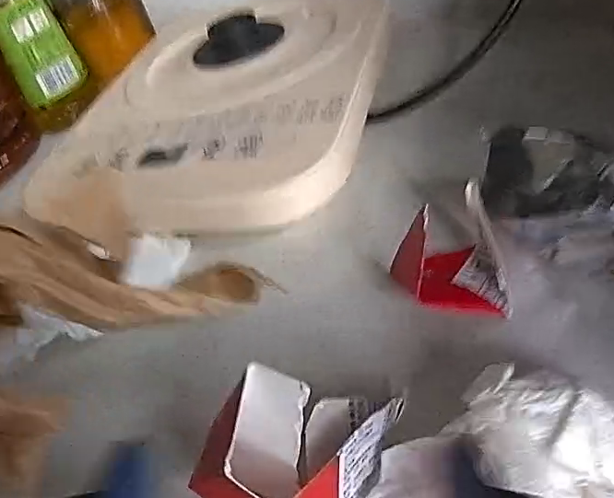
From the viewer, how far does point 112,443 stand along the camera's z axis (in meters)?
0.178

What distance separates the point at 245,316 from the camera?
20.4 centimetres

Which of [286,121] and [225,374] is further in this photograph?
[286,121]

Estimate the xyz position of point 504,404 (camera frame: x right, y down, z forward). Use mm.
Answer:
(49, 38, 131)

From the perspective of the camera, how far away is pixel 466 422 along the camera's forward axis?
133 millimetres

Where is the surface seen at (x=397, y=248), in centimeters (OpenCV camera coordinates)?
(3.4, -0.1, 20.9)

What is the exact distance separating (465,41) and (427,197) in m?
0.145

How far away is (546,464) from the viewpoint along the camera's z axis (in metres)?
0.117

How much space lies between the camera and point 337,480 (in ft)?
0.430

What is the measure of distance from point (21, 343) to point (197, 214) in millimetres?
91

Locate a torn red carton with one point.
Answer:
[294,468]

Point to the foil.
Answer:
(598,210)

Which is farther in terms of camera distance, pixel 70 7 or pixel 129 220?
pixel 70 7

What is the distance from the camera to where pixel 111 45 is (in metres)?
0.364

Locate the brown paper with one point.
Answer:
[36,274]

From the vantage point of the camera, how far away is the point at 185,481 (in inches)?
6.38

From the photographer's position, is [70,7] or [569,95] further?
[70,7]

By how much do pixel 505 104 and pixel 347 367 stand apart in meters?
0.159

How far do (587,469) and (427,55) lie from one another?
25.4 centimetres

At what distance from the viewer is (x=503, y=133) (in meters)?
0.181
